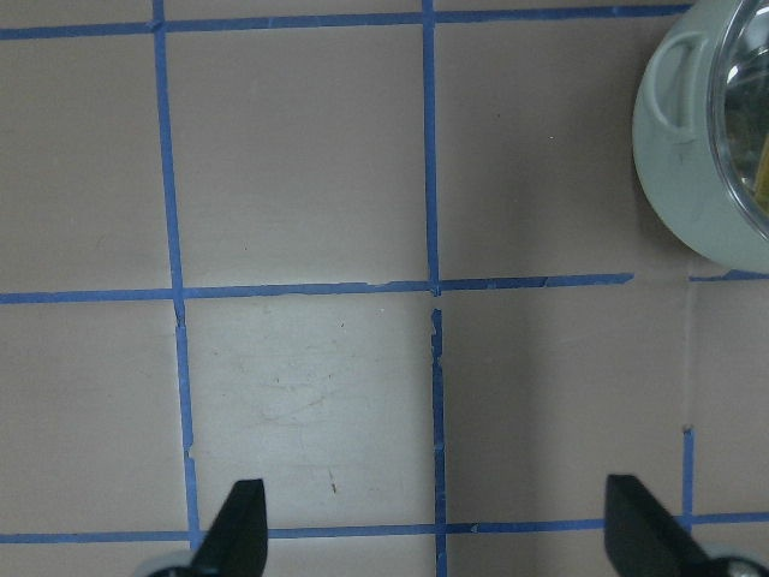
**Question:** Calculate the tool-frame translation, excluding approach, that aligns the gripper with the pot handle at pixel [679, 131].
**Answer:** Right 0.190m and up 0.142m.

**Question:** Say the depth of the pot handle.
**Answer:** About 0.389m.

